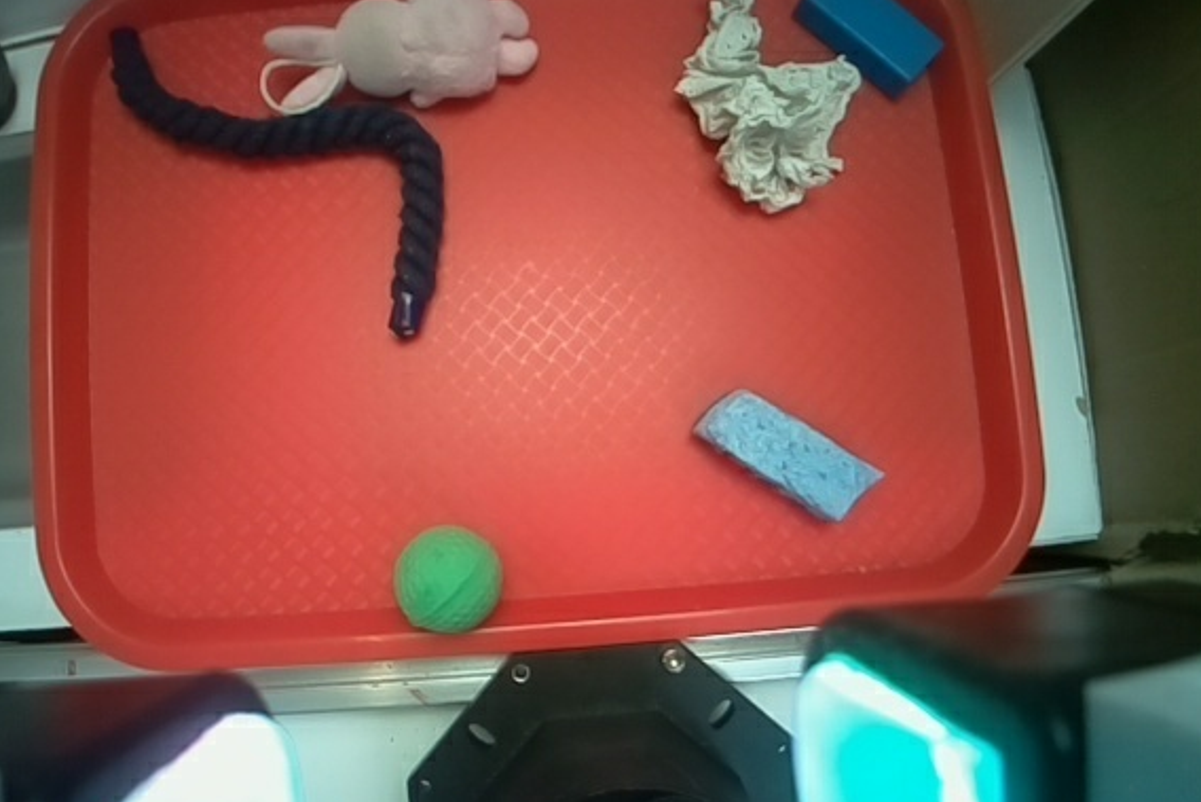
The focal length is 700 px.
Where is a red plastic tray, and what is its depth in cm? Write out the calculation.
Location: (102, 585)
Edges: (30, 322), (1016, 265)
Apparent span = sqrt((1016 - 30)^2 + (322 - 265)^2) = 988 px
True span: about 41.0 cm
Distance = focal length * true span / apparent span = 700 * 41.0 / 988 = 29.0 cm
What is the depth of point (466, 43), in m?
0.274
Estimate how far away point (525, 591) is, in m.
0.282
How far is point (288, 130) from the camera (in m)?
0.281
